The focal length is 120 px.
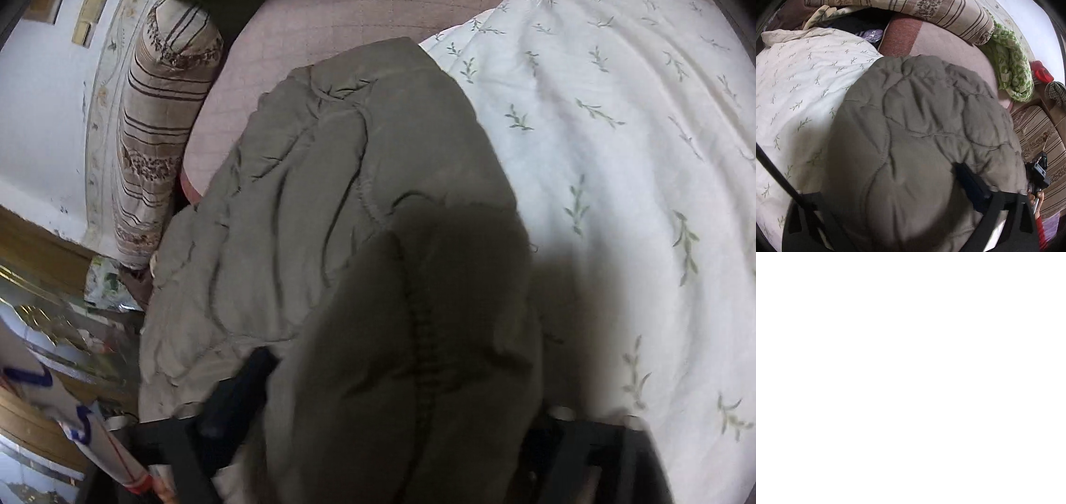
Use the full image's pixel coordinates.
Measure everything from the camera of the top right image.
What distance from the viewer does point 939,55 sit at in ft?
1.109

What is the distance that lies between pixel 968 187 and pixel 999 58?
0.613m

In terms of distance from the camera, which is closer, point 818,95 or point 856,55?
point 818,95

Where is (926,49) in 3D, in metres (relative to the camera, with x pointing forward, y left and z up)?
(0.324, -0.054, 0.261)

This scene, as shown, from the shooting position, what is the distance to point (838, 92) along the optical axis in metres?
0.177

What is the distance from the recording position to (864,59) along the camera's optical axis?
26.1 cm

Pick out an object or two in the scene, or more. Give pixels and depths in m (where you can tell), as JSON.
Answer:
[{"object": "quilted garment", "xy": [920, 135]}, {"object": "bed sheet", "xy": [949, 48], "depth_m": 0.328}, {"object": "leaf-print duvet", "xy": [804, 87]}, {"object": "striped pillow", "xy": [949, 17]}]

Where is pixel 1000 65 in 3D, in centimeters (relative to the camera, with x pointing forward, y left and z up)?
(37.6, -42.1, 29.9)

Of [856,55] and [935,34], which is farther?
[935,34]

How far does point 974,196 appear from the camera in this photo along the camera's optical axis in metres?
0.073

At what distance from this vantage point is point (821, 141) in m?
0.125

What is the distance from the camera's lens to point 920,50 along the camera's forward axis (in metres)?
0.324

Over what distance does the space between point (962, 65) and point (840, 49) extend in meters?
0.408

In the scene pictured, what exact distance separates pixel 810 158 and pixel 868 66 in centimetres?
23.7

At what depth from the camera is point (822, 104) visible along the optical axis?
0.496 feet

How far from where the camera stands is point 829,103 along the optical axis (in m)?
0.160

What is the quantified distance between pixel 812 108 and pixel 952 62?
0.424 m

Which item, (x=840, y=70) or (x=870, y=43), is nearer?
(x=840, y=70)
